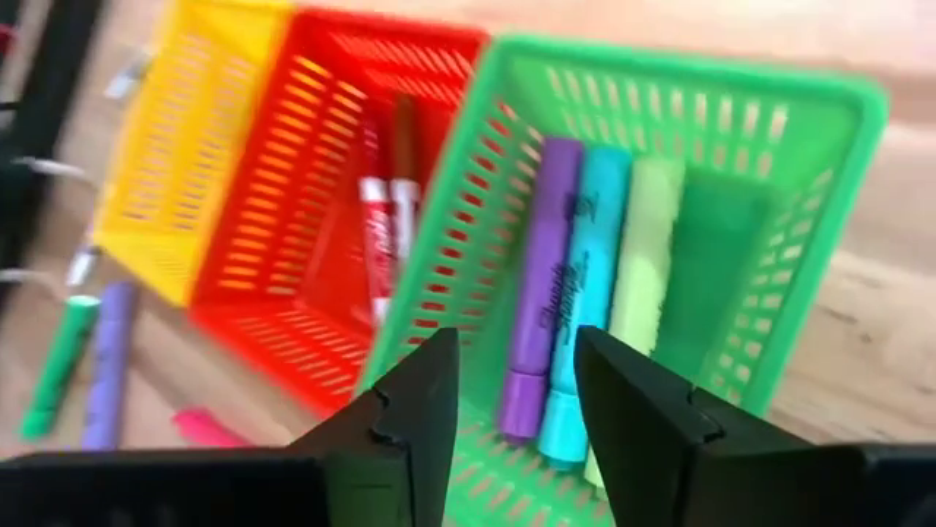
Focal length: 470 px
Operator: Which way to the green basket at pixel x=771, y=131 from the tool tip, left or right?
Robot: right
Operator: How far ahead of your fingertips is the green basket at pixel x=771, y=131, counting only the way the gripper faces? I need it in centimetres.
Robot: 4.5 centimetres
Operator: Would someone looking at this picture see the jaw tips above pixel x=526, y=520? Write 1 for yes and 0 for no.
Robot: 1
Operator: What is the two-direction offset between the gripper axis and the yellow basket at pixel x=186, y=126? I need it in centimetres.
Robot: 19.0 centimetres to the left / 3.3 centimetres up
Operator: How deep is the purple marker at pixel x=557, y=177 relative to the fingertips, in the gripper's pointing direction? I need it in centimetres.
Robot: 8.7 centimetres
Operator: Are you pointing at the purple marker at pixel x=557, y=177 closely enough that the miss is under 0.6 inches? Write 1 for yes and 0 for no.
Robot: 0
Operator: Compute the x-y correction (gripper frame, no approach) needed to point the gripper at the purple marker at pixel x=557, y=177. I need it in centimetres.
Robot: 2.1 centimetres to the right / 2.2 centimetres up
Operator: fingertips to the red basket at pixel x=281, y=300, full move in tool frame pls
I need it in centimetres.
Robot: 11.5 centimetres to the left / 5.2 centimetres down / 13.4 centimetres forward
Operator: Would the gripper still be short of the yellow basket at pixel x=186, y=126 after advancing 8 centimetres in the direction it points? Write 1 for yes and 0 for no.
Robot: 1
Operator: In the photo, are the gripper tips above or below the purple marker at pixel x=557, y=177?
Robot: below
